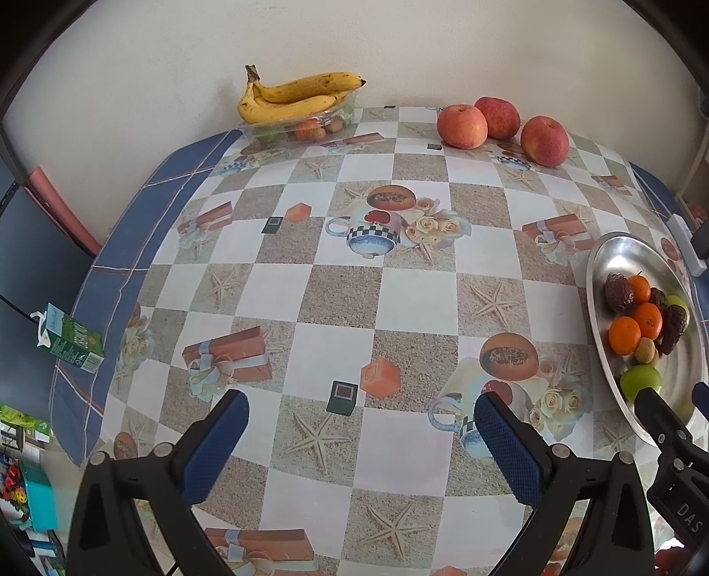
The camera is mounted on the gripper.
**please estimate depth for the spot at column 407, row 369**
0.198m

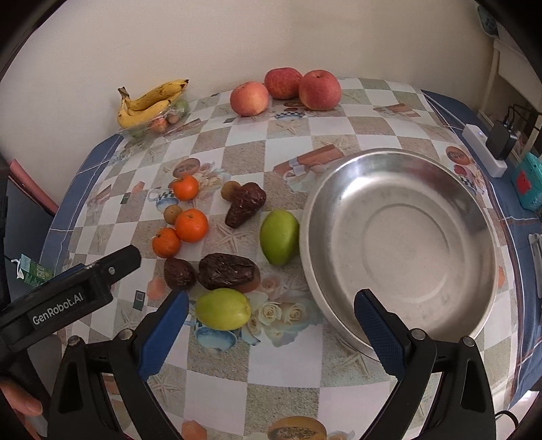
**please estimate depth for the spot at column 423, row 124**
0.259m

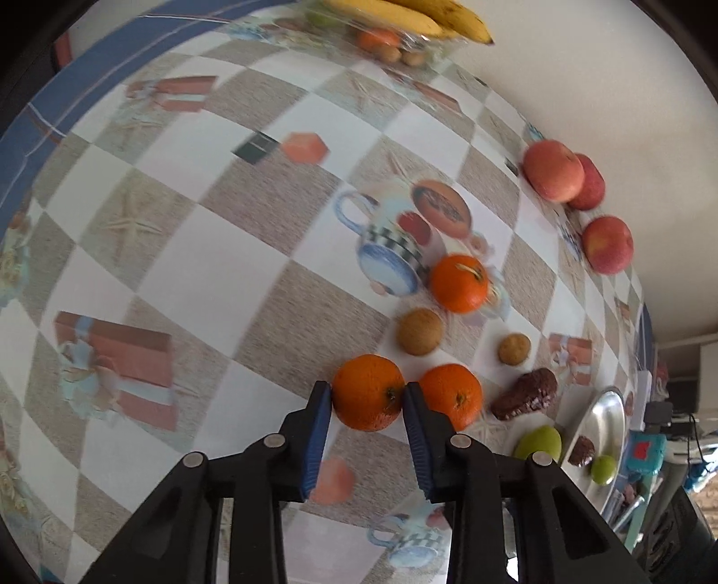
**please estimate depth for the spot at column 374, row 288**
0.157m

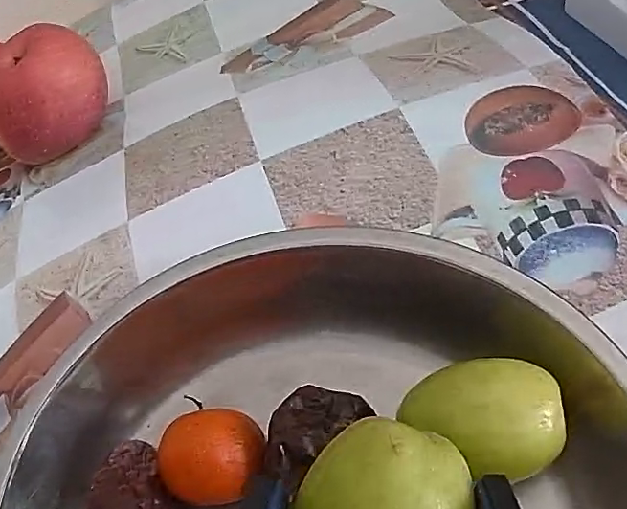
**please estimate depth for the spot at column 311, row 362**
0.208m

